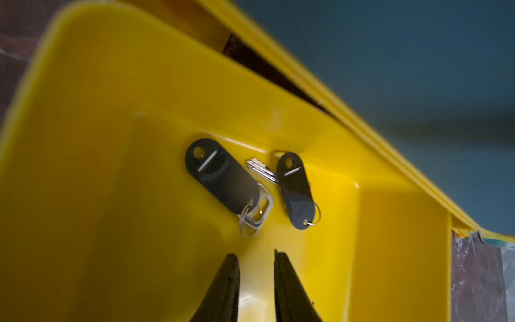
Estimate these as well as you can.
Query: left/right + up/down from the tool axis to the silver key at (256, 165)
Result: right 0.000 m, up 0.031 m
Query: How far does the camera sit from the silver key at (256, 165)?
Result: roughly 0.119 m
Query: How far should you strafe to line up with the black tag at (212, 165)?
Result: left 0.025 m
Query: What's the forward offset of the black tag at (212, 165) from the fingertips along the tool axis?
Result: roughly 0.029 m
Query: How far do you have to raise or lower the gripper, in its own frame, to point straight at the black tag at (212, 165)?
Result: up 0.039 m
